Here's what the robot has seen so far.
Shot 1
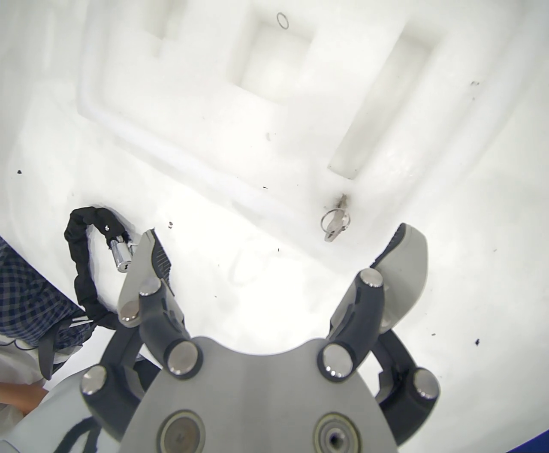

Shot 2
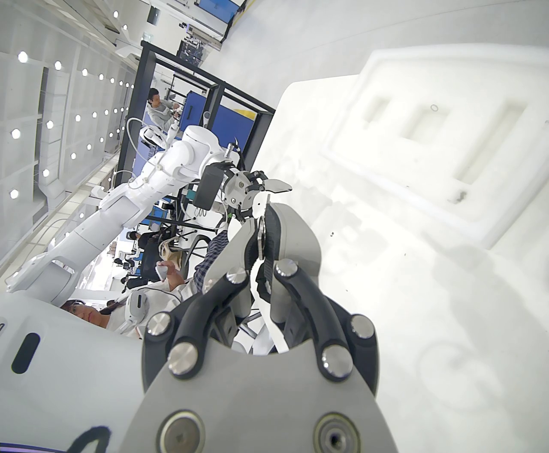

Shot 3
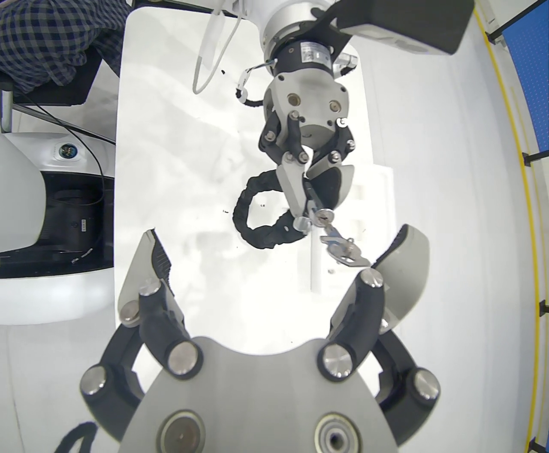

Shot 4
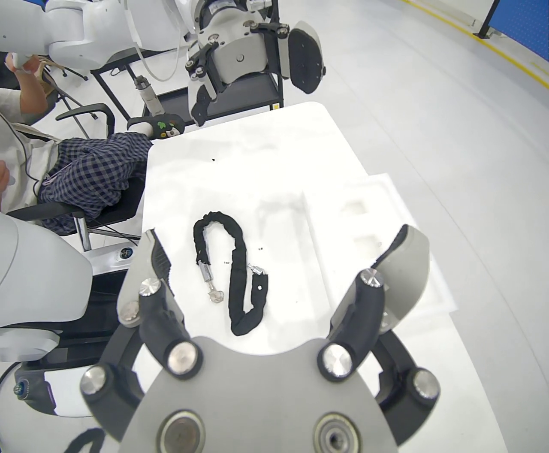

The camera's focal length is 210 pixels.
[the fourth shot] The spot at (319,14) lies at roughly 2511 millimeters from the camera.
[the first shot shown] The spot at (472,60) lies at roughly 107 millimeters from the camera.
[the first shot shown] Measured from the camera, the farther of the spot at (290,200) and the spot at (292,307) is the spot at (292,307).
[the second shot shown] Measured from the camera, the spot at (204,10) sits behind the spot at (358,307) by 3785 millimeters.
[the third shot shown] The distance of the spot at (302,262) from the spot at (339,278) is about 88 millimeters.
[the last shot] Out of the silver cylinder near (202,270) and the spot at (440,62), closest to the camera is the silver cylinder near (202,270).
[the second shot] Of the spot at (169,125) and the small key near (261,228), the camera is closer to the small key near (261,228).
